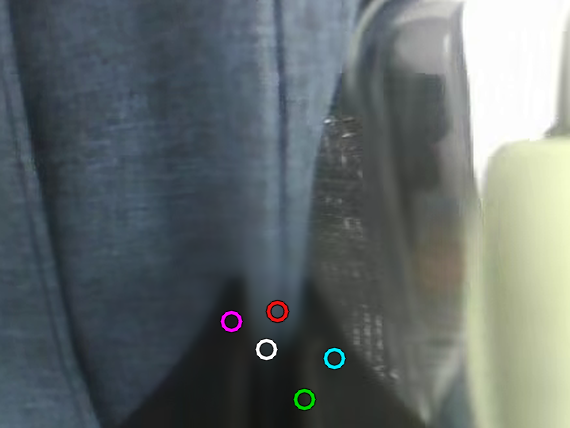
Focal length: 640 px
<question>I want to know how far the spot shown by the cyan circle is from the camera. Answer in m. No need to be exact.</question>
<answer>roughly 0.09 m</answer>
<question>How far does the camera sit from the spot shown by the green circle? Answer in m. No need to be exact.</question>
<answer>roughly 0.08 m</answer>
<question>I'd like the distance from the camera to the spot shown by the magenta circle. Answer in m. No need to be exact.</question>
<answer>roughly 0.10 m</answer>
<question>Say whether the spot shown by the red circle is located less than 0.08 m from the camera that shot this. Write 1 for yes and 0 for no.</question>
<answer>0</answer>
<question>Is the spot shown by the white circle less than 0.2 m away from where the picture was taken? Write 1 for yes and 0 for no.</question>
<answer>1</answer>
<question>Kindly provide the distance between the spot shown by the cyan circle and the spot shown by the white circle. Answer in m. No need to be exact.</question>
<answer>roughly 0.01 m</answer>
